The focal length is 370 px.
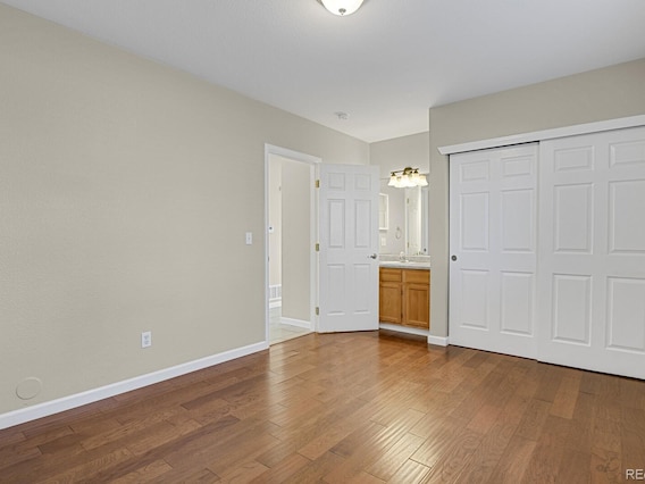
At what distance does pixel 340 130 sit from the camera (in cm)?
487

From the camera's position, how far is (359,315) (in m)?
4.63

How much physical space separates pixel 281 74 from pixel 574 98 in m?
2.57

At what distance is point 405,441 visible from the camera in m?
2.09

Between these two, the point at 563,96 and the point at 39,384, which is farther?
the point at 563,96

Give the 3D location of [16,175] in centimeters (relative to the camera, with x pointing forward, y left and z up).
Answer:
(238, 191, 42)

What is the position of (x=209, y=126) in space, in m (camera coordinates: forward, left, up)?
(3.43, 1.03, 1.06)

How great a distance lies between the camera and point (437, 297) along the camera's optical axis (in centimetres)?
403

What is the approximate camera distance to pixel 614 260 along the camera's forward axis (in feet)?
9.78

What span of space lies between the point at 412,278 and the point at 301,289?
1.43 m

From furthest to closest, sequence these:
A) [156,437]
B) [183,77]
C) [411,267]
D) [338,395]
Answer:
[411,267] > [183,77] > [338,395] > [156,437]

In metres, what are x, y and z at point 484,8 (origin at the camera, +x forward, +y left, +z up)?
(2.26, -1.01, 1.45)

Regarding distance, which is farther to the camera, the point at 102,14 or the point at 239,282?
the point at 239,282

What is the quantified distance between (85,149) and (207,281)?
1402 mm

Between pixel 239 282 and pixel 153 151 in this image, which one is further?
pixel 239 282

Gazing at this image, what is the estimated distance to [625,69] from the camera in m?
2.93

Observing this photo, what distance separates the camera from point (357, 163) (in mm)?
5282

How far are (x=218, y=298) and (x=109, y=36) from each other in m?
2.22

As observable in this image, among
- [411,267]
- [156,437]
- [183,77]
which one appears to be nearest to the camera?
[156,437]

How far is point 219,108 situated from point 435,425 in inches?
125

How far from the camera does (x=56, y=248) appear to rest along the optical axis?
2.54m

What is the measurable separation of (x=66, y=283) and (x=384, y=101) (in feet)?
10.5

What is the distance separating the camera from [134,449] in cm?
209
